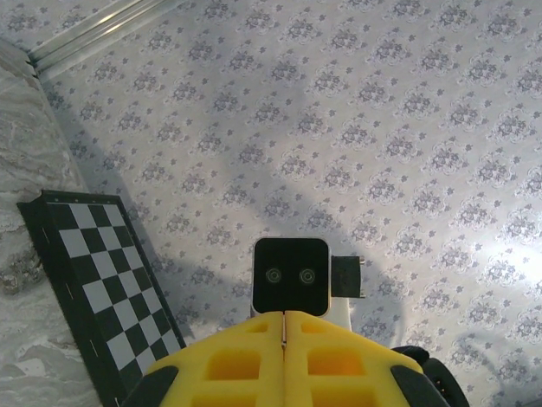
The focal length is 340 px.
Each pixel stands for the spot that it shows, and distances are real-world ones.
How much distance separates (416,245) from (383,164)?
0.165 meters

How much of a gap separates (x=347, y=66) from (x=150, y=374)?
675mm

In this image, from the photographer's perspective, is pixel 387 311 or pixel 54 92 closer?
pixel 387 311

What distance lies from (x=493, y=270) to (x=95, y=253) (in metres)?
0.680

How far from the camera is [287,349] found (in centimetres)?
6.9

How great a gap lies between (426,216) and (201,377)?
2.112 ft

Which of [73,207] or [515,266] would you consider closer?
[73,207]

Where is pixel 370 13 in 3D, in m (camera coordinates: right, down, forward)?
(0.190, -0.363, 0.641)

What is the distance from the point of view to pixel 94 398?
0.428m

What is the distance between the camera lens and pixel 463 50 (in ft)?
2.031

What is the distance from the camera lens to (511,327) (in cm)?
61.3

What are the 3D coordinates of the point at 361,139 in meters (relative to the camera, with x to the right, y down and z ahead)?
(0.172, -0.121, 0.643)

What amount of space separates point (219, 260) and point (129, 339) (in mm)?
234

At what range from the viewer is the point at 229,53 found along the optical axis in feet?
2.206

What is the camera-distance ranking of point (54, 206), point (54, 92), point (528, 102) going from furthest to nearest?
point (54, 92) → point (528, 102) → point (54, 206)

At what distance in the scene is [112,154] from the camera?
2.300ft

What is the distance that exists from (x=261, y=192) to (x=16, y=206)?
0.386 m

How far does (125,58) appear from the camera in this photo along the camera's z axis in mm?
696

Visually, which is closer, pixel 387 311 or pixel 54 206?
pixel 54 206

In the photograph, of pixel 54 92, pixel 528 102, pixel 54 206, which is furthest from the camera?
pixel 54 92

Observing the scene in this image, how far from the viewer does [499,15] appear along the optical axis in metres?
0.612

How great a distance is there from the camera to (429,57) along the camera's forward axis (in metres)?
0.627

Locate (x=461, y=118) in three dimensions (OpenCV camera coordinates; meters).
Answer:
(0.354, -0.158, 0.619)
